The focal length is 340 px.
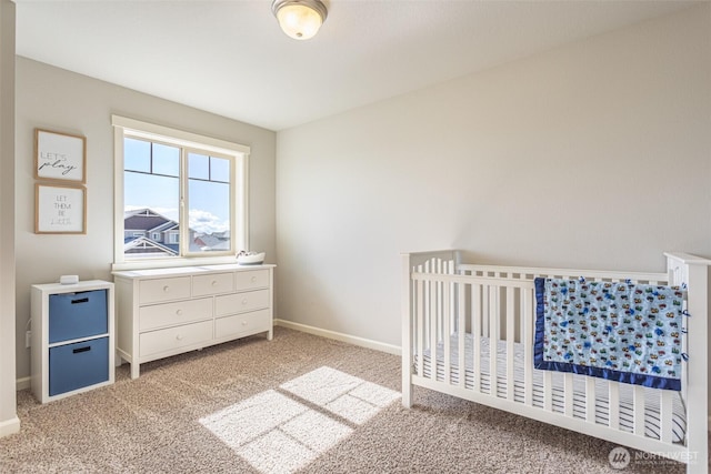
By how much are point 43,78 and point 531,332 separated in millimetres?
3533

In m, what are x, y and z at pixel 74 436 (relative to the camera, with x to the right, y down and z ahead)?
(-1.45, 1.03, 1.78)

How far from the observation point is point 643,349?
1428mm

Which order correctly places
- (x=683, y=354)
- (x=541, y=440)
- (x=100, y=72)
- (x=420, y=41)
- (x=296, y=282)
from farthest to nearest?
(x=296, y=282) → (x=100, y=72) → (x=420, y=41) → (x=541, y=440) → (x=683, y=354)

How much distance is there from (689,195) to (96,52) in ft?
12.3

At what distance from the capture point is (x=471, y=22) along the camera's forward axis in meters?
2.00

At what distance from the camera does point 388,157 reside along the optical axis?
3088mm

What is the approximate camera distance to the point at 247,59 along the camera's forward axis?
94.3 inches

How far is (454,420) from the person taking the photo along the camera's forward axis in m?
1.94

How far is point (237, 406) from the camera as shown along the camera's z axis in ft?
6.89

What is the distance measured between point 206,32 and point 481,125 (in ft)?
6.42

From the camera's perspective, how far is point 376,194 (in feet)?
10.4

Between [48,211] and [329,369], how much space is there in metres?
2.33

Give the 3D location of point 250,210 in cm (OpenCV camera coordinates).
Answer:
(-116, -29, 379)

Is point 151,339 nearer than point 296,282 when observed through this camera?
Yes

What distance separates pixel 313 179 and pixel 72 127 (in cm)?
200

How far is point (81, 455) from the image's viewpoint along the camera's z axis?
64.3 inches

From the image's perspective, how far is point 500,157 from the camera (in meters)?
2.50

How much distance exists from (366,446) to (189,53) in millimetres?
2624

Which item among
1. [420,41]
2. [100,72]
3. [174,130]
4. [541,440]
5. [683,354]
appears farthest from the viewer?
[174,130]

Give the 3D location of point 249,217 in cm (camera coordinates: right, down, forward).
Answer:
(-116, -22, 378)

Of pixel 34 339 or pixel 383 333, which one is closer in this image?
pixel 34 339
